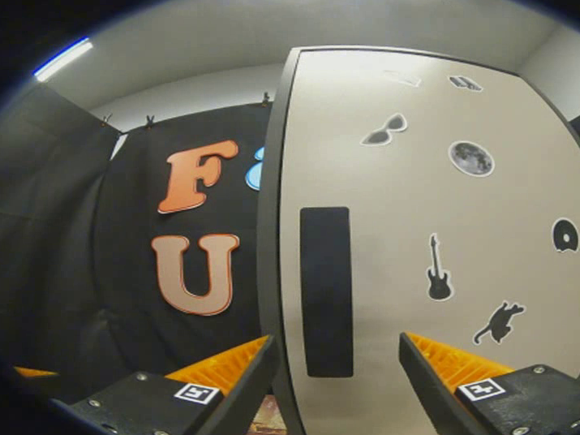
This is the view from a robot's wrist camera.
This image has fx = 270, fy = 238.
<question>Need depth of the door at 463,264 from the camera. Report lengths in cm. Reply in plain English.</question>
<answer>Looking through the camera, the door at 463,264 is about 16.1 cm away.</answer>
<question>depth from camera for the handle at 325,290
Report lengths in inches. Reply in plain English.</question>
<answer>The distance from the camera to the handle at 325,290 is 6.3 in.</answer>
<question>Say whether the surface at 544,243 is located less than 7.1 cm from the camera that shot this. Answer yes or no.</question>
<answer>No</answer>
